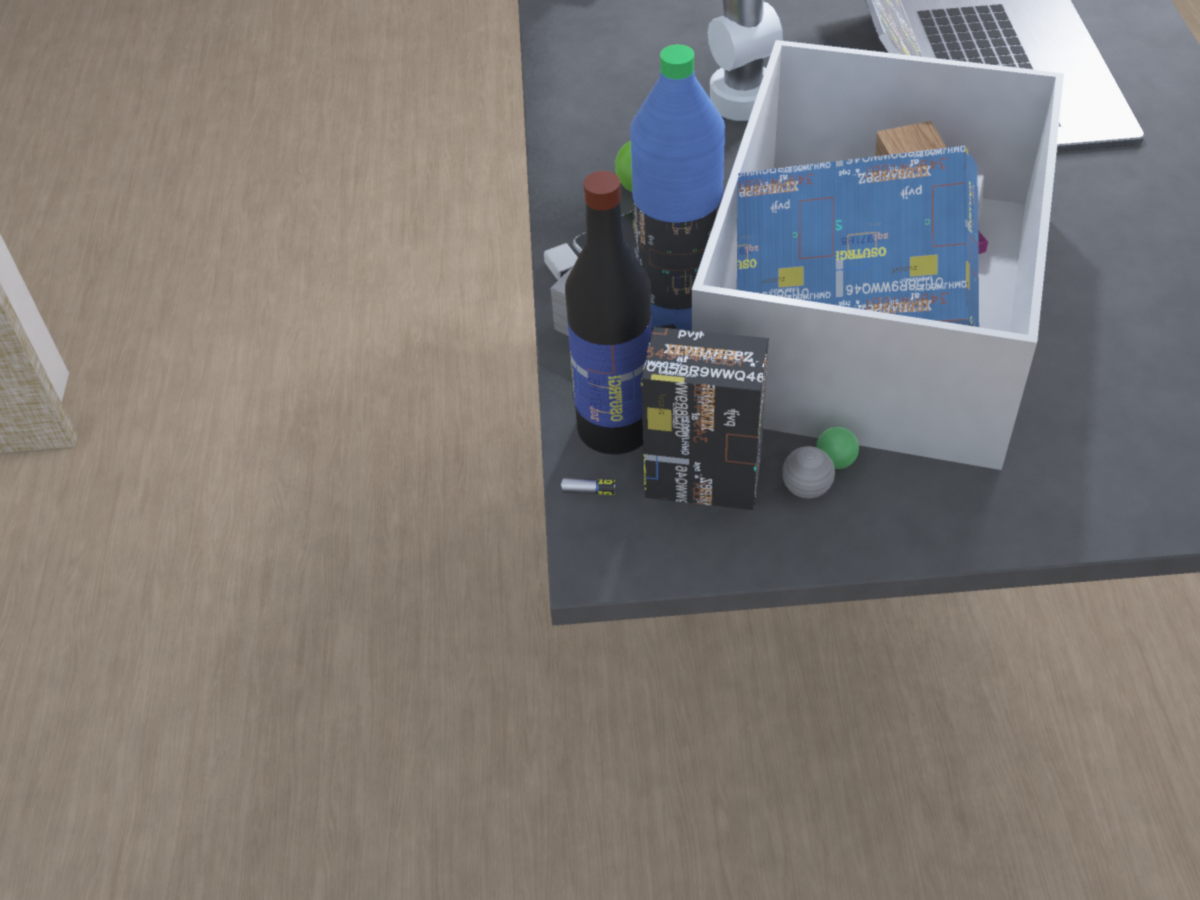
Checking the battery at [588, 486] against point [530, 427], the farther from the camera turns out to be point [530, 427].
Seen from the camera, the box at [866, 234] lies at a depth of 126 cm.
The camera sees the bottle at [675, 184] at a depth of 127 cm.
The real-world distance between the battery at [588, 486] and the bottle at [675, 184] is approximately 29 cm.
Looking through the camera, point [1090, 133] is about 159 cm away.
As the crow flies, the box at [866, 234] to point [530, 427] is 124 cm.
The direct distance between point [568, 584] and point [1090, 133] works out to 86 cm.
